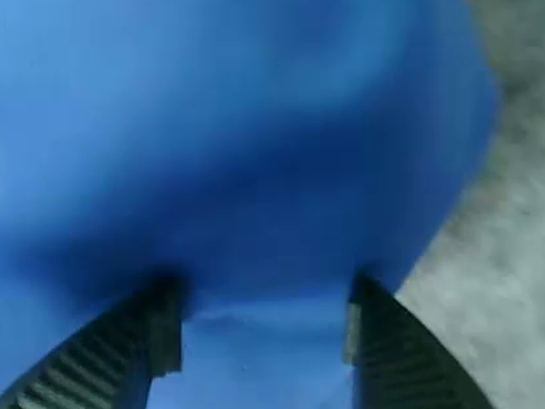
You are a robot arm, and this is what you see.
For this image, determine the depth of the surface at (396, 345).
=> It's roughly 4.1 in from the lens.
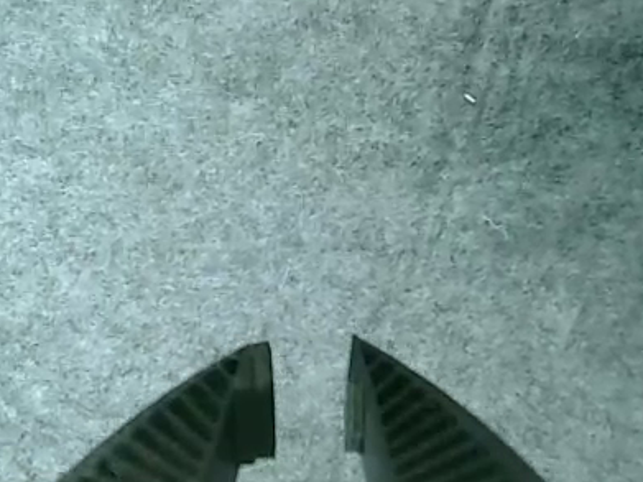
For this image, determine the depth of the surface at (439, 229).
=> It's roughly 8.7 in from the lens.
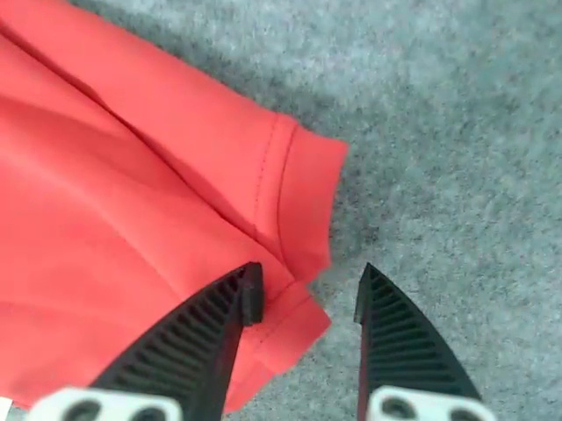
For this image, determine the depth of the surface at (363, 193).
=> It's roughly 6.2 in from the lens.
